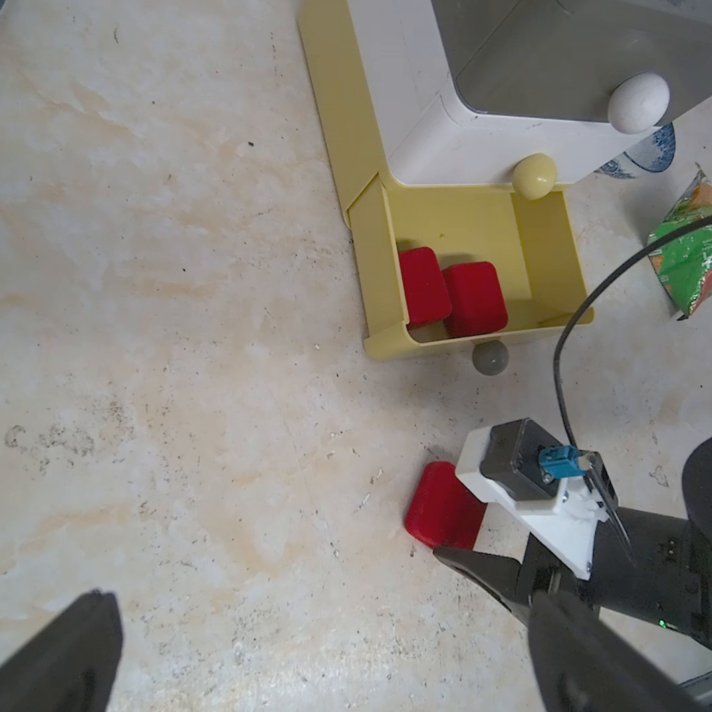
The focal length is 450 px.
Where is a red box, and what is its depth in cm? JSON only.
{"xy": [479, 314], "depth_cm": 36.4}
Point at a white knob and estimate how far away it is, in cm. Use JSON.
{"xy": [639, 100], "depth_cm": 24.4}
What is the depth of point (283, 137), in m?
0.366
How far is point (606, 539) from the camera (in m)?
0.246
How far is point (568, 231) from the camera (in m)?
0.380
